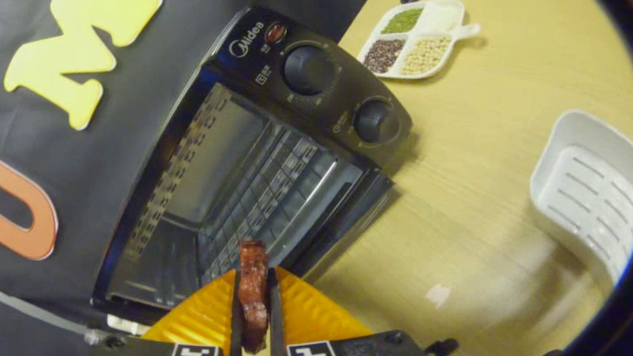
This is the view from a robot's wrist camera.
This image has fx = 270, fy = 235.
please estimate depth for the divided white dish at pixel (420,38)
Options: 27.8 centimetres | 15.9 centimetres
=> 27.8 centimetres
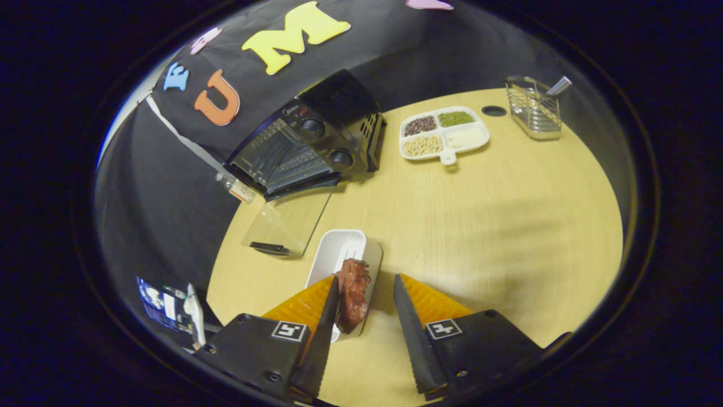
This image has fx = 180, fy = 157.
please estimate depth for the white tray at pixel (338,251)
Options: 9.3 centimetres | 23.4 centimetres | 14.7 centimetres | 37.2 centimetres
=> 23.4 centimetres
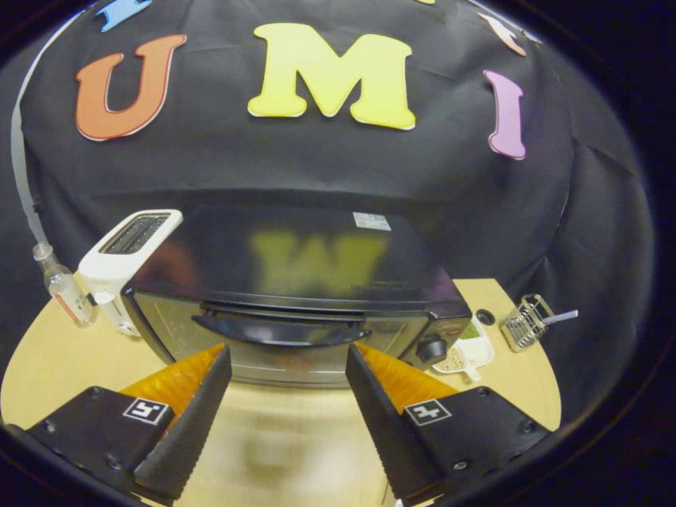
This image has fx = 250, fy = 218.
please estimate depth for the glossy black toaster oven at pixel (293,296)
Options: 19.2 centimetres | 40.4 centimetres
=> 19.2 centimetres
